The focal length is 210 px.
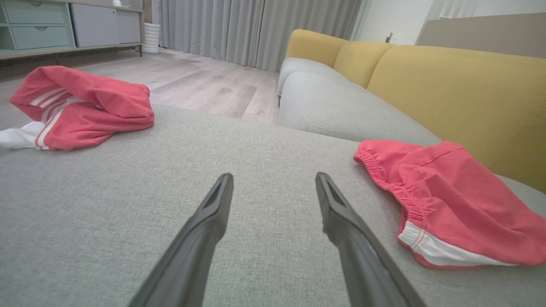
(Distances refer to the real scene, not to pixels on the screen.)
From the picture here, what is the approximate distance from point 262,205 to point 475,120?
852mm

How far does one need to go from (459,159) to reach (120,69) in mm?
2461

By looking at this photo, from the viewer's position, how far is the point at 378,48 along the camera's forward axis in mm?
1557

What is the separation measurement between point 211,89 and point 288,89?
3.187 feet

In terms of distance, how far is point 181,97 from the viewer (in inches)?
60.53

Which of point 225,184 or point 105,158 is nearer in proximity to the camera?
point 225,184

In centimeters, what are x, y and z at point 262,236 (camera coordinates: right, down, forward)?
(-0.9, 6.7, 18.9)

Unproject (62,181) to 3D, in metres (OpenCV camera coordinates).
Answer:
(-0.212, 0.019, 0.200)

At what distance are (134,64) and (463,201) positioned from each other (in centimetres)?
273.2

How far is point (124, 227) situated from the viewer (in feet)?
0.57

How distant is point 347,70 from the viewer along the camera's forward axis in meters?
2.04

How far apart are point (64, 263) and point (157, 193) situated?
0.281ft

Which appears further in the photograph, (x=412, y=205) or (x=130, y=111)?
(x=130, y=111)

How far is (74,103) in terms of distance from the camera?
0.893 ft

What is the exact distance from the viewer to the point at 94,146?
0.26 meters

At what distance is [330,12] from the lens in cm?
307.8

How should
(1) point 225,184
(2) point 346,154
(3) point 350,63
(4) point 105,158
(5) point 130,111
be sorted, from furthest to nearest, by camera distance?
1. (3) point 350,63
2. (2) point 346,154
3. (5) point 130,111
4. (4) point 105,158
5. (1) point 225,184

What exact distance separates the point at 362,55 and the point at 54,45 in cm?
241.1

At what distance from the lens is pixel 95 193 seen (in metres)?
0.19

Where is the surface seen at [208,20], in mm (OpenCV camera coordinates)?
(-1008, -2225, 3197)

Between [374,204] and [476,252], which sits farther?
[374,204]

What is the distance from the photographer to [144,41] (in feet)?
8.14

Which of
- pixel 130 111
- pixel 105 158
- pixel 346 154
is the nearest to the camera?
pixel 105 158
